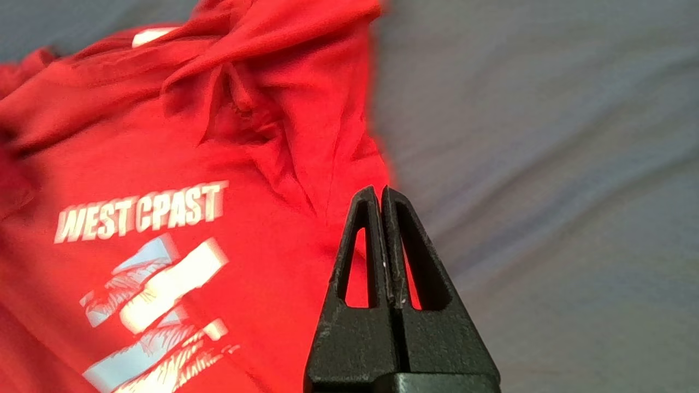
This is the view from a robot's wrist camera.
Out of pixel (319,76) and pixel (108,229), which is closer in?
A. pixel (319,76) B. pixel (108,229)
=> A
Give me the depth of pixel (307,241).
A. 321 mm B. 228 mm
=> B
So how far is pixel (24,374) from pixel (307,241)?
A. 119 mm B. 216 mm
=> B
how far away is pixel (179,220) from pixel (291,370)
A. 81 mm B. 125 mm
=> B
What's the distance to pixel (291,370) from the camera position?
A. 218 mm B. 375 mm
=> A
